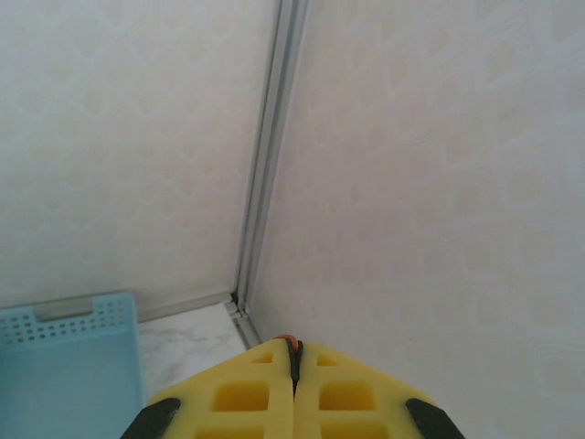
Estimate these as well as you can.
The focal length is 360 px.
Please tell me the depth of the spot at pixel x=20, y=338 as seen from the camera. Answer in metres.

0.570 metres

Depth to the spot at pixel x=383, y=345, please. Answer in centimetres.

44.6 centimetres

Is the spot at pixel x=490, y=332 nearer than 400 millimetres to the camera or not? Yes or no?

yes

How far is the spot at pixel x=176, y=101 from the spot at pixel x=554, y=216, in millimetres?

457 millimetres

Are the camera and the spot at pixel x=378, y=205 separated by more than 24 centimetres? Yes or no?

yes

